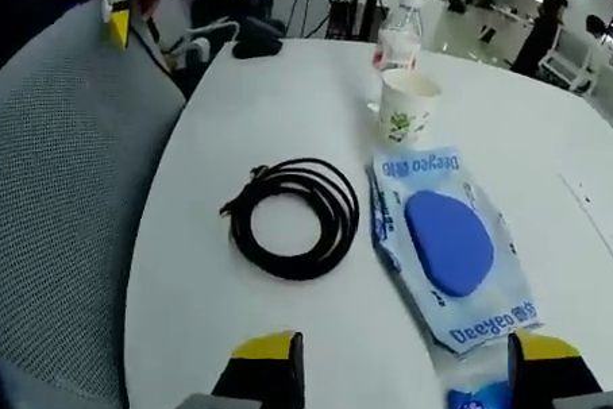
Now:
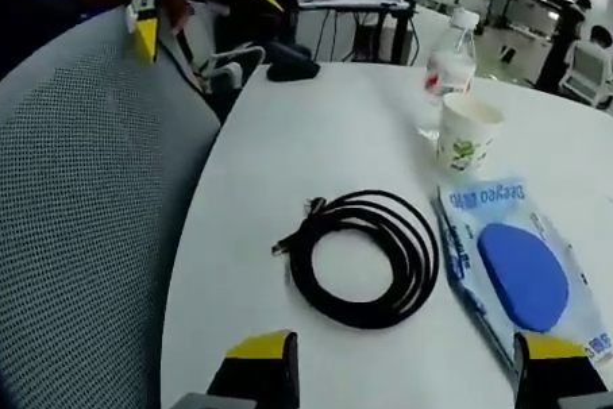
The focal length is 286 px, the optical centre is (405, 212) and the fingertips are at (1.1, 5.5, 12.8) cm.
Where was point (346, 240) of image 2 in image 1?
[283, 203]
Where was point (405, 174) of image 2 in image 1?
[347, 145]
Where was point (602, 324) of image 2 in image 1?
[530, 294]
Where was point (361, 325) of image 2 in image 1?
[288, 276]
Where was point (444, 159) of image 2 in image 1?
[384, 131]
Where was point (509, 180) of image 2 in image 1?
[443, 150]
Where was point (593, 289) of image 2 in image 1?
[522, 259]
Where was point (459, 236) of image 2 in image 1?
[386, 201]
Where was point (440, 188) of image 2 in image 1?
[374, 157]
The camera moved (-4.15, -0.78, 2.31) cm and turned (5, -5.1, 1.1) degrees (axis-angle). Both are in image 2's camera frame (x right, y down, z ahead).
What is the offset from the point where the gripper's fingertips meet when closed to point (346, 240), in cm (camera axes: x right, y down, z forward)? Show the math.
Match in image 1: (283, 203)
Lens distortion: too large to triangulate
Depth ~ 23.6 cm
Right of the camera = (x - centre x) * depth / focal length = (346 - 405) * 23.6 / 286 = -4.9 cm
Down from the camera = (y - centre y) * depth / focal length = (240 - 212) * 23.6 / 286 = 2.3 cm
From the fingertips = (right, down, depth) - fingertips = (-4.9, 2.3, 23.6) - (1.1, 5.5, 12.8) = (-6.0, -3.2, 10.8) cm
If I closed now, would that point be between the fingertips? no
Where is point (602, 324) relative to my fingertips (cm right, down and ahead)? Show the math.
Match in image 1: (530, 294)
Lens distortion: too large to triangulate
Depth ~ 19.9 cm
Right of the camera ~ 17.9 cm
Down from the camera ~ 10.1 cm
From the fingertips = (right, down, depth) - fingertips = (17.9, 10.1, 19.9) - (1.1, 5.5, 12.8) = (16.8, 4.6, 7.1) cm
If I closed now, would that point be between the fingertips? no
